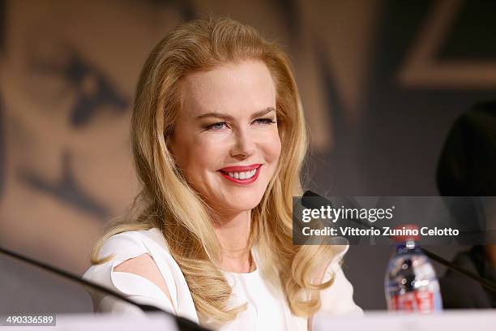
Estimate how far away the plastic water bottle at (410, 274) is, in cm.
411.3
